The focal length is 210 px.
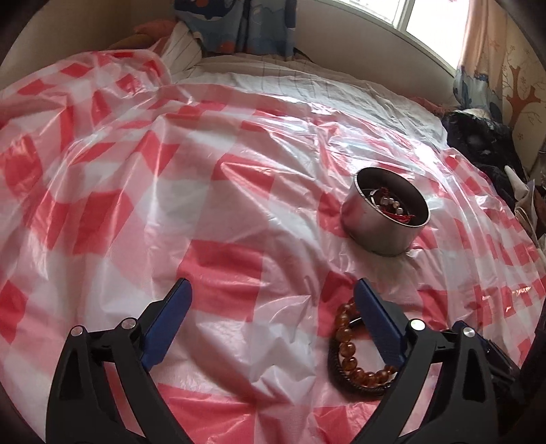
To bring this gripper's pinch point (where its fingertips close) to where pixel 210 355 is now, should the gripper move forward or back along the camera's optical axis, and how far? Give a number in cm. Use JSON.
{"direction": "back", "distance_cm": 2.9}

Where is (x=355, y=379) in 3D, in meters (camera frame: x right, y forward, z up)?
(0.057, 0.104, -0.105)

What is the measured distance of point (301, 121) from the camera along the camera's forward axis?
353mm

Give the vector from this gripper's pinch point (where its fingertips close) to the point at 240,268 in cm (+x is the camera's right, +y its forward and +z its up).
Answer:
(-2.1, 0.7, 0.3)

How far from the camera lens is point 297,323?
0.129 metres

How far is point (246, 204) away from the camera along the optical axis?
165mm

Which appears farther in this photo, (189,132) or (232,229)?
(189,132)

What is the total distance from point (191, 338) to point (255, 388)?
0.159 ft

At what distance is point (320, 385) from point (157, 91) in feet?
1.814

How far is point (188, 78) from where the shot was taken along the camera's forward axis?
467 millimetres

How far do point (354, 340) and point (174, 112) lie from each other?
0.344 m

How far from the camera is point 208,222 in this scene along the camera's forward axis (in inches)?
6.07

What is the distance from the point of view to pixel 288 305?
0.437 ft

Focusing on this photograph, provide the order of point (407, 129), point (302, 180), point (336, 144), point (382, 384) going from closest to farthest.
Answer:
point (382, 384) < point (302, 180) < point (336, 144) < point (407, 129)

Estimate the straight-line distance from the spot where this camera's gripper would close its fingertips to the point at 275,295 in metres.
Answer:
0.015

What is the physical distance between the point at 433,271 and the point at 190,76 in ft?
2.349

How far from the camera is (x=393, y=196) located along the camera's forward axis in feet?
0.773

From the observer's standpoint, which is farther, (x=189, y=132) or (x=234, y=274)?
(x=189, y=132)

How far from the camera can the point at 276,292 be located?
5.30 inches

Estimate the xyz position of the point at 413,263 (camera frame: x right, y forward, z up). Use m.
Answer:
(0.157, 0.191, -0.045)

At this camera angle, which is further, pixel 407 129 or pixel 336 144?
pixel 407 129

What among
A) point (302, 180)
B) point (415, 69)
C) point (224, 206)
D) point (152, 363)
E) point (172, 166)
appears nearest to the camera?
point (152, 363)

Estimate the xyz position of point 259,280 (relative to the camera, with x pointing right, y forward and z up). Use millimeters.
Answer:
(-8, 137, -39)

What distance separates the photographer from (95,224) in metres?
0.111

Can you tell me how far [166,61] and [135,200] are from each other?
1.704 feet

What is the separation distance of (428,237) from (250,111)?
13.86 inches

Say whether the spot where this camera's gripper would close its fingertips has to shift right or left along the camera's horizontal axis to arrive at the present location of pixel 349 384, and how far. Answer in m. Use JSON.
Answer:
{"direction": "right", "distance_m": 0.052}
